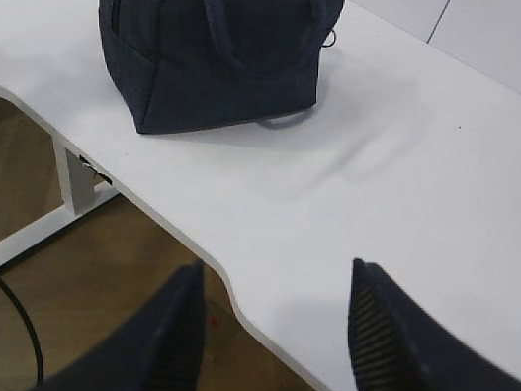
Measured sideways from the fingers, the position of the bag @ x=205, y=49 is 57mm to the left.
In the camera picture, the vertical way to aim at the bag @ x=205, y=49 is up.
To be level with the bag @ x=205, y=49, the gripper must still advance 356mm.
